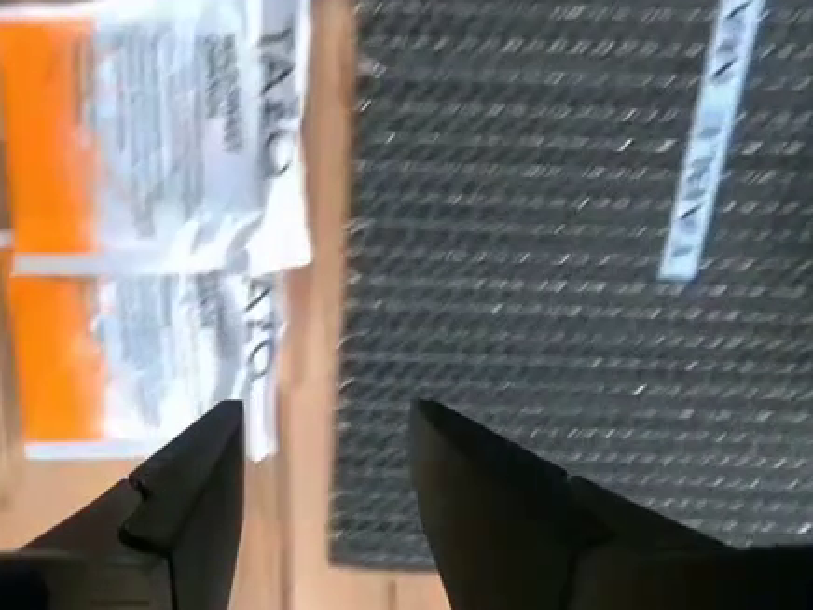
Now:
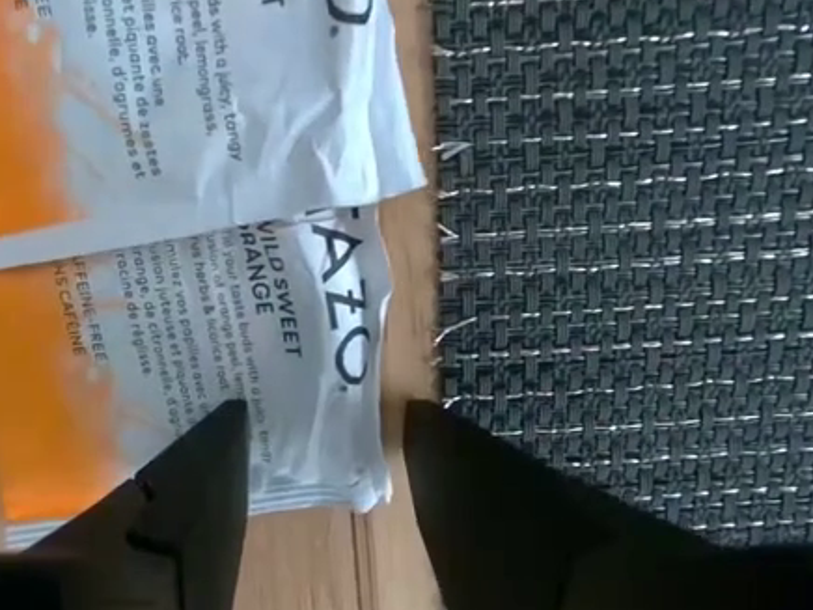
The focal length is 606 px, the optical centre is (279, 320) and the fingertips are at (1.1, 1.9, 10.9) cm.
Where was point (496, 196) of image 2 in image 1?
[383, 259]
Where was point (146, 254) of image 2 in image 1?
[136, 283]
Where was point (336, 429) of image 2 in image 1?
[247, 402]
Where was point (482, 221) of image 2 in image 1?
[373, 273]
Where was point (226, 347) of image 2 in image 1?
[180, 347]
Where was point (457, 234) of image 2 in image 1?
[358, 279]
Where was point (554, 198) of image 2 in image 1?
[421, 262]
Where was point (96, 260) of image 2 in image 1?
[104, 283]
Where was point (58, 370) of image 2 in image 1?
[73, 348]
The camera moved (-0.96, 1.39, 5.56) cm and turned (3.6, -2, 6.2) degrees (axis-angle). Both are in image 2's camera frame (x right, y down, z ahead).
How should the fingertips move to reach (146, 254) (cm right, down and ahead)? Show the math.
Match in image 1: (136, 283)
Lens distortion: small
Corrected for the turn = (136, 283) rotated by (-3.6, 2, -6.2) degrees = (157, 336)
Parallax in y = 336 - 254 = 82 px
Pixels from centre = 336 - 320 = 16 px
Depth = (focal length · move down - pixels from centre · move ahead) / parallax = (606 · 1.39 - 16 · 5.56) / 82 = (842.34 - 88.96) / 82 = 753.38 / 82 = 9.2 cm
Right of the camera = (x - centre x) · depth / focal length = (146 - 279) · 9.2 / 606 = -2.0 cm
Down from the camera = (y - centre y) · depth / focal length = (254 - 320) · 9.2 / 606 = -1.0 cm
Offset = (right, down, depth) - fingertips = (-2.0, -1.0, 9.2) - (1.1, 1.9, 10.9) = (-3.1, -2.9, -1.7) cm
Would closing now pinch that exact spot? no
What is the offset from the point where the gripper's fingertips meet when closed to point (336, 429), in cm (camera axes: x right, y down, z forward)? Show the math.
Match in image 1: (247, 402)
Lens distortion: small
Corrected for the turn = (247, 402) rotated by (-3.6, 2, -6.2) degrees = (279, 443)
Parallax in x = 279 - 336 = -57 px
Pixels from centre = 279 - 279 = 0 px
Depth = (focal length · move right - pixels from centre · move ahead) / parallax = (606 · (-0.96) - 0 · 5.56) / (-57) = (-581.76 - 0) / (-57) = -581.76 / (-57) = 10.2 cm
Right of the camera = (x - centre x) · depth / focal length = (336 - 279) · 10.2 / 606 = 1.0 cm
Down from the camera = (y - centre y) · depth / focal length = (429 - 320) · 10.2 / 606 = 1.8 cm
Offset = (right, down, depth) - fingertips = (1.0, 1.8, 10.2) - (1.1, 1.9, 10.9) = (-0.1, -0.1, -0.7) cm
Would closing now pinch that exact spot? yes
